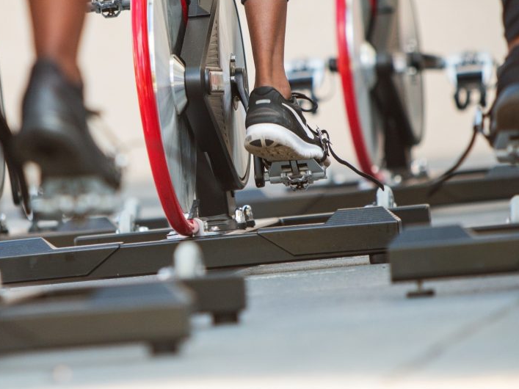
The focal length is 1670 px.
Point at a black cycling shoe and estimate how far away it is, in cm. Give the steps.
Position in the image: (60, 131)
Edges: (30, 73), (114, 188)
Size in the image = sqrt((114 - 30)^2 + (188 - 73)^2) = 142 px
Actual size: about 17.6 cm
Distance from the camera = focal length * actual size / size in the image = 1670 * 17.6 / 142 = 207.0 cm
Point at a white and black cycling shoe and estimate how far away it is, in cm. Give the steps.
Position in the image: (280, 128)
Edges: (249, 98), (322, 159)
Size in the image = sqrt((322 - 249)^2 + (159 - 98)^2) = 95 px
Actual size: about 16.7 cm
Distance from the camera = focal length * actual size / size in the image = 1670 * 16.7 / 95 = 293.6 cm
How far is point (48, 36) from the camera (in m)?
2.124
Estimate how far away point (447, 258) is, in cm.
233.9
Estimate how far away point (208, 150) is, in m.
3.076
